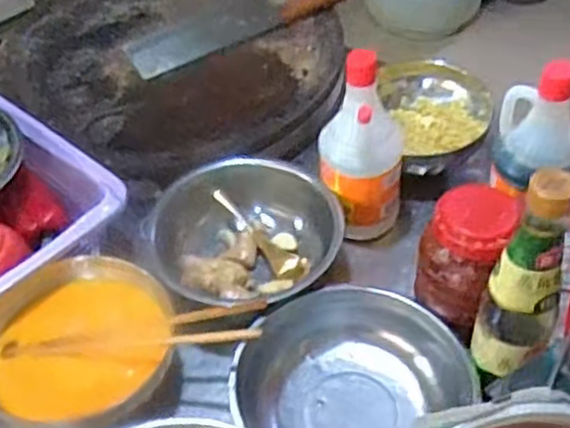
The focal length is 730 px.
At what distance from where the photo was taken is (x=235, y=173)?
83.3cm

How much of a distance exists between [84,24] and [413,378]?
70.7cm

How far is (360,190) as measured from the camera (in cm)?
77.1

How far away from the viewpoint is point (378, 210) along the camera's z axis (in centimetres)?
81.0

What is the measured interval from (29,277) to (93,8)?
53.9 cm

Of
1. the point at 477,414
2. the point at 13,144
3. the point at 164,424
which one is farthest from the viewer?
the point at 13,144

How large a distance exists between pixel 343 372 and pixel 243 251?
18.8cm

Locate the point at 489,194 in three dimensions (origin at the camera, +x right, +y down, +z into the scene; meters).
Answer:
(0.179, -0.017, 0.648)

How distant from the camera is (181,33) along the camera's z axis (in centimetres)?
104.5

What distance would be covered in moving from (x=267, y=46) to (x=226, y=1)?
5.39 inches

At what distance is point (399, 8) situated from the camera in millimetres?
2411

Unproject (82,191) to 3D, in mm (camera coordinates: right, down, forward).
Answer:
(-230, -25, 815)

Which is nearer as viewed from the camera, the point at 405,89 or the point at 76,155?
the point at 76,155

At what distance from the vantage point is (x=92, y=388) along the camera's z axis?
675mm

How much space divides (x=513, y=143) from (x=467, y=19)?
1880 mm

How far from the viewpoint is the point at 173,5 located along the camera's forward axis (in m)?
1.100

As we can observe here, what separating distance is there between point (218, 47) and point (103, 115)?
197 mm

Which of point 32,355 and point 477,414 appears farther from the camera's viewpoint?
point 32,355

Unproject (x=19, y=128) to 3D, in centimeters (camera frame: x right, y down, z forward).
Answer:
(-30.4, -9.8, 82.3)

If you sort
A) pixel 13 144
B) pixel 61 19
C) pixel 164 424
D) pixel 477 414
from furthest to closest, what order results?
1. pixel 61 19
2. pixel 13 144
3. pixel 164 424
4. pixel 477 414

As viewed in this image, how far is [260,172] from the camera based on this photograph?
84.6 centimetres

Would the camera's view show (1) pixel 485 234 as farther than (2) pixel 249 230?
No

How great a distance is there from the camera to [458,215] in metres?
0.651
